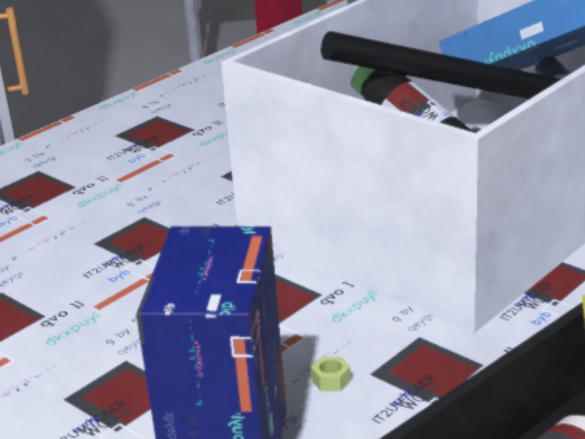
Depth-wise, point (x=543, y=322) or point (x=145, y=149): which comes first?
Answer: That's point (x=543, y=322).
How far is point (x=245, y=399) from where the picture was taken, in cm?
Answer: Looks like 73.9 cm.
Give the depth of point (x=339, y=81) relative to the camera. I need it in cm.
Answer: I'd say 113.6 cm.
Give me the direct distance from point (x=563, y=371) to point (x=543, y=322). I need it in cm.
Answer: It's about 11.6 cm.
